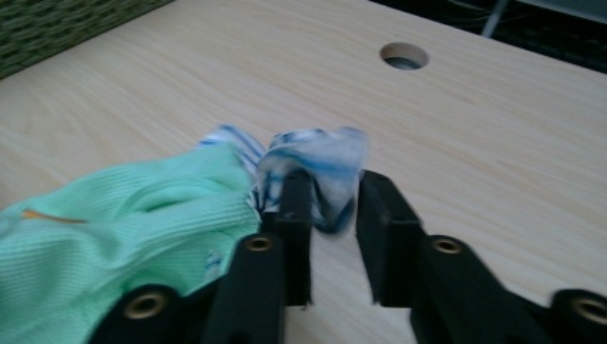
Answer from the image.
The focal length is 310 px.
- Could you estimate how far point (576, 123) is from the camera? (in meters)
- I'd say 0.258 m.
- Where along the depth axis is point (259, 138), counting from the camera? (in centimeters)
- Roughly 25.1 cm from the viewpoint.
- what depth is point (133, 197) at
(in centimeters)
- 19.7 cm, roughly.
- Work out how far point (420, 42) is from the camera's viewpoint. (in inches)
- About 13.1 in.
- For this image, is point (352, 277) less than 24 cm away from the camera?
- yes
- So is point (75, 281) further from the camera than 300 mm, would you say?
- no
